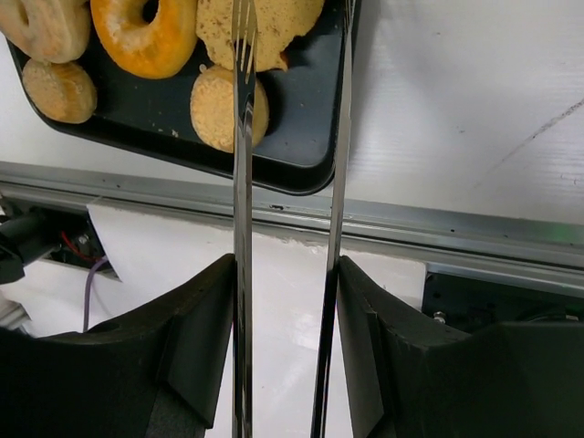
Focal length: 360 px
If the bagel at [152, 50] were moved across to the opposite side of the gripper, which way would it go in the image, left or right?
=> right
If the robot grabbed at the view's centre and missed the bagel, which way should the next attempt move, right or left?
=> left
